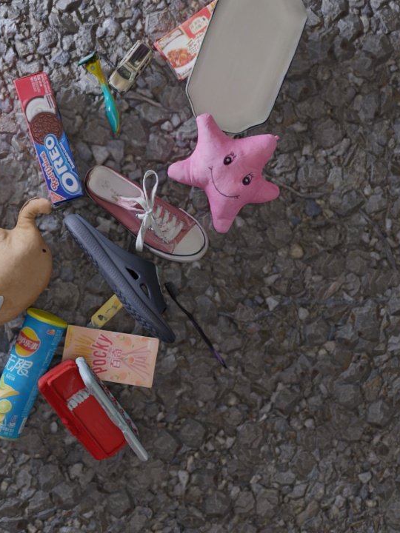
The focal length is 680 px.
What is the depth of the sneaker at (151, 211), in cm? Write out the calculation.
Edges: (103, 165), (189, 262)
Actual size across the view ≈ 21.2 cm
Size in pixels = √((189 - 103)² + (262 - 165)²) = 130 px
Distance from the camera = focal length × actual size / size in pixels = 680 × 21.2 / 130 = 110.9 cm
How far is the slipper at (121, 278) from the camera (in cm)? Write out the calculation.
Edges: (76, 213), (169, 343)
Actual size across the view ≈ 25.9 cm
Size in pixels = √((169 - 76)² + (343 - 213)²) = 160 px
Distance from the camera = focal length × actual size / size in pixels = 680 × 25.9 / 160 = 110.1 cm
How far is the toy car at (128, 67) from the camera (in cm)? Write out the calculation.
Edges: (147, 44), (114, 89)
Actual size across the view ≈ 9.1 cm
Size in pixels = √((147 - 114)² + (89 - 44)²) = 56 px
Distance from the camera = focal length × actual size / size in pixels = 680 × 9.1 / 56 = 110.5 cm
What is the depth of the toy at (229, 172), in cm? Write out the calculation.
Edges: (215, 121), (216, 230)
Actual size across the view ≈ 18.1 cm
Size in pixels = √((216 - 215)² + (230 - 121)²) = 109 px
Distance from the camera = focal length × actual size / size in pixels = 680 × 18.1 / 109 = 112.9 cm
